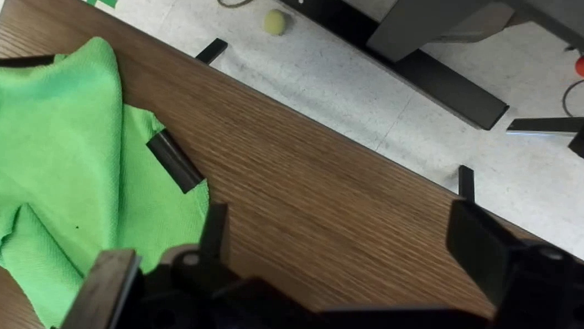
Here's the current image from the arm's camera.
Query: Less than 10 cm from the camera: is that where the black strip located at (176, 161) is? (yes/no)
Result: No.
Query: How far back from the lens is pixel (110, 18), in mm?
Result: 307 mm.
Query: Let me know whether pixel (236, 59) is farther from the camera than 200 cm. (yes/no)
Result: No.
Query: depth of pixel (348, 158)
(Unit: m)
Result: 0.311 m.
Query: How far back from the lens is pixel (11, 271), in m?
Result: 0.302 m.
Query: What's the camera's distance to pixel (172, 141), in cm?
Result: 30.1 cm.
